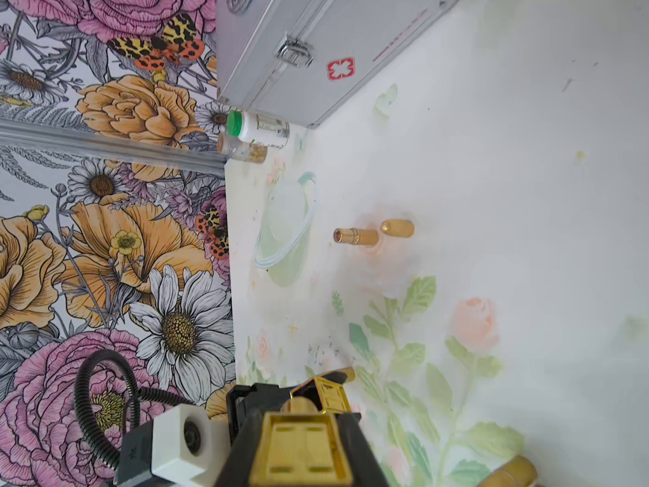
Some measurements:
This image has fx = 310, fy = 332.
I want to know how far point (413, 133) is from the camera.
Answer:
0.362 m
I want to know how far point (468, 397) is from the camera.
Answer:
0.308 m
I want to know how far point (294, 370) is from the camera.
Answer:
0.559 m
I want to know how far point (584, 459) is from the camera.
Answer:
0.239 m
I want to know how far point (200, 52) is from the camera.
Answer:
0.547 m
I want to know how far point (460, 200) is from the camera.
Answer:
0.317 m
